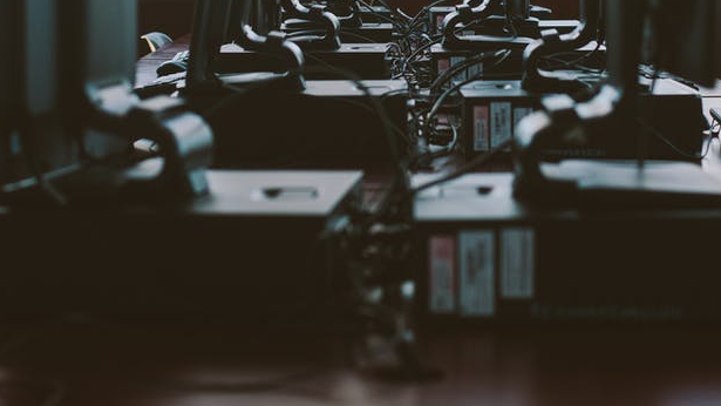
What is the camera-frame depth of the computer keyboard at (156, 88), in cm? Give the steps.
Opposite edges: (134, 90), (184, 82)
Actual span across the view ≈ 10.6 cm
Span in the image = √((184 − 134)² + (90 − 82)²) = 51 px
Focal length ≈ 1300 px
Distance = focal length × actual span / span in the image = 1300 × 10.6 / 51 = 270.2 cm
